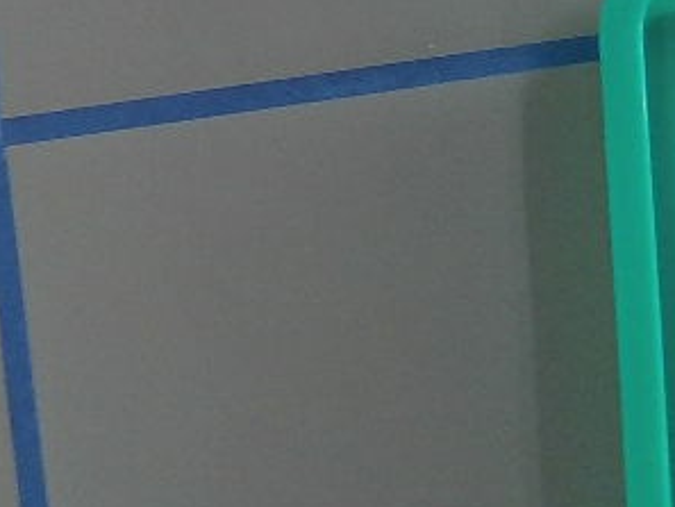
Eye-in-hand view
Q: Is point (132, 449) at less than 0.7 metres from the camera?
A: Yes.
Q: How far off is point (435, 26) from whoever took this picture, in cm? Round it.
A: 38 centimetres.
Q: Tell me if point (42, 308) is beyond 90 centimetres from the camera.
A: No.
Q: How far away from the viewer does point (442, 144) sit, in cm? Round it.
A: 39 centimetres.
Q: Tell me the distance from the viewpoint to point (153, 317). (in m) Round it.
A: 0.39 metres.
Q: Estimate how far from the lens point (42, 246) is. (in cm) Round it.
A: 38 centimetres.
